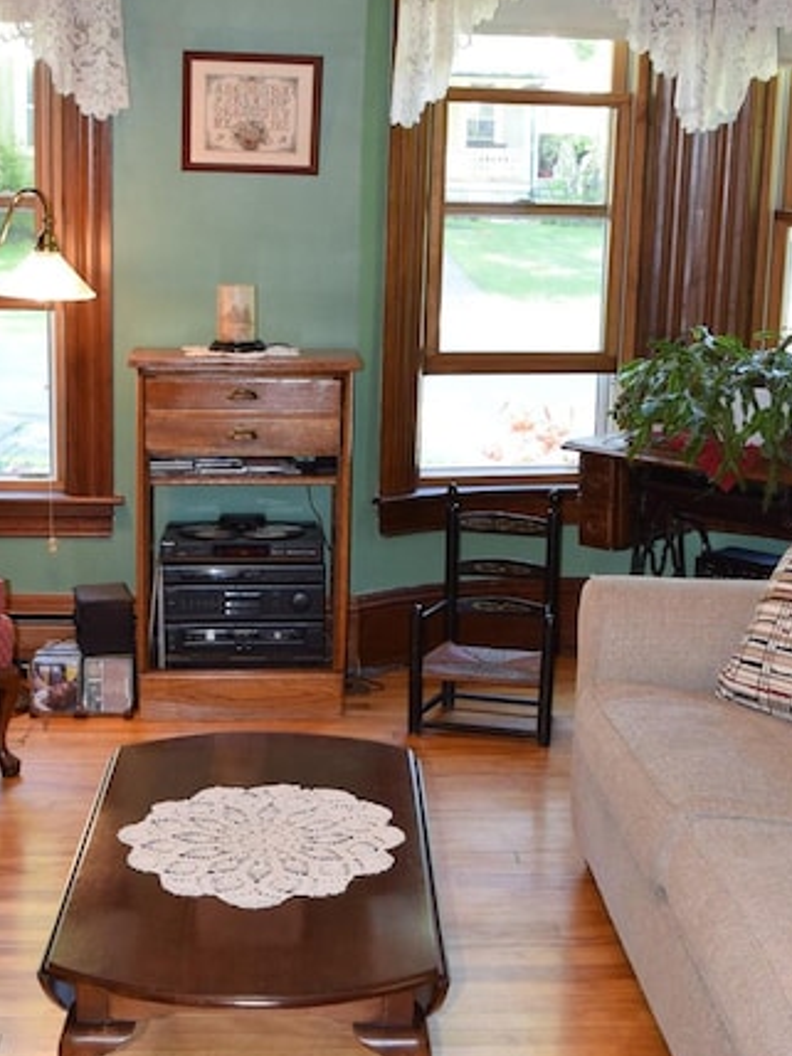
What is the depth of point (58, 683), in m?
5.75
